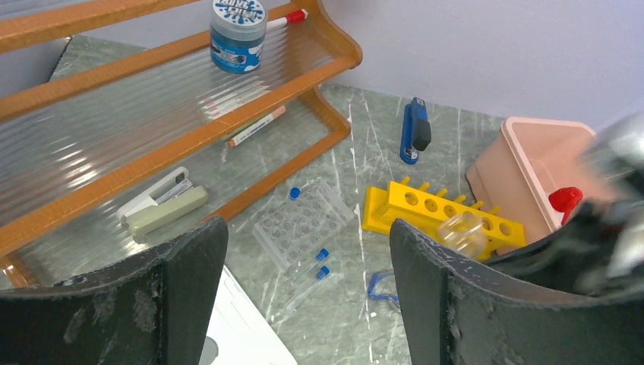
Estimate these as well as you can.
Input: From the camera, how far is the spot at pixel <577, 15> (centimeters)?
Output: roughly 56.0cm
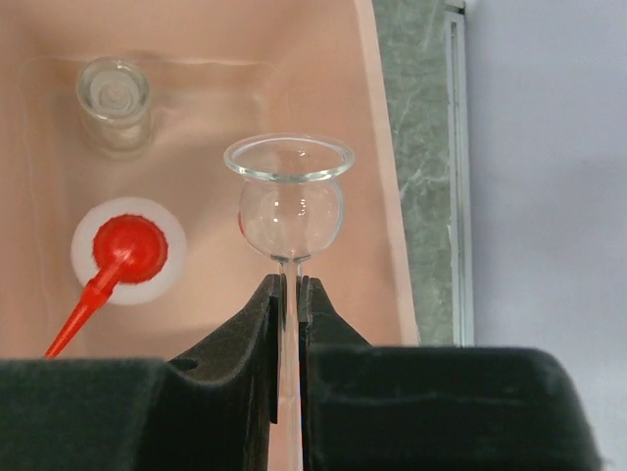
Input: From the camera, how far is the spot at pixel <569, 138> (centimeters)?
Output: roughly 38.2cm
